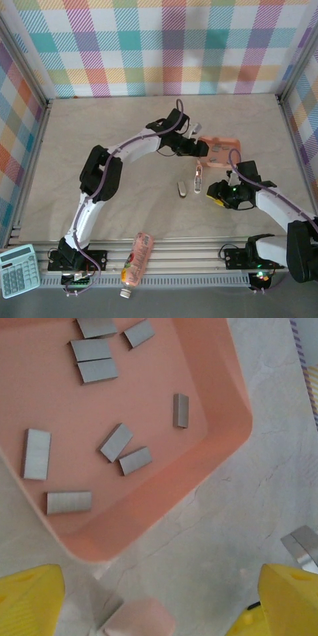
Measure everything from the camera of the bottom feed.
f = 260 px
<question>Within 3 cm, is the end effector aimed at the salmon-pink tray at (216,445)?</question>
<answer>no</answer>
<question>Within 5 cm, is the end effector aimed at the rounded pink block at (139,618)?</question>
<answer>yes</answer>
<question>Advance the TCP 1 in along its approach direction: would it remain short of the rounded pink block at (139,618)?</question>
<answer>no</answer>
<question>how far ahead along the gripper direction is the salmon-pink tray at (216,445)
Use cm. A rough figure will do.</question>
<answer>14</answer>
